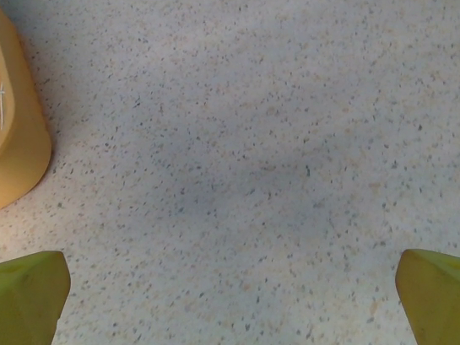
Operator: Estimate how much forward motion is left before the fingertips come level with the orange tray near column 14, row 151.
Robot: 127 millimetres
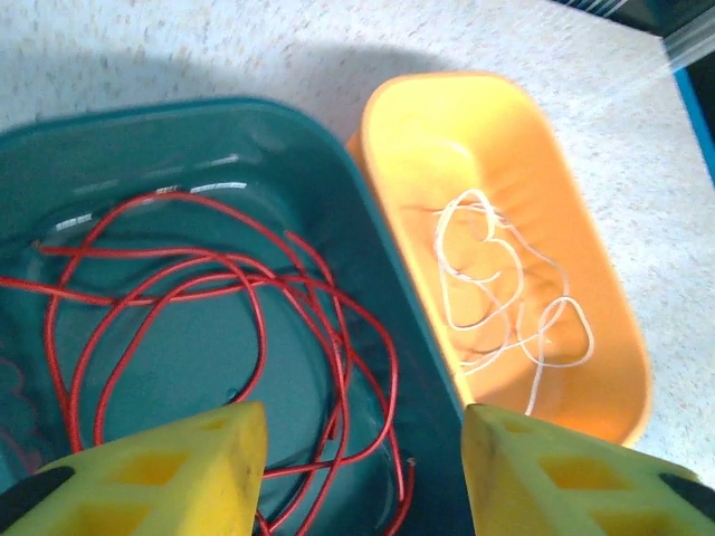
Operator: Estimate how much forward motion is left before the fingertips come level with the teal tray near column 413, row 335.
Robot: 104 millimetres
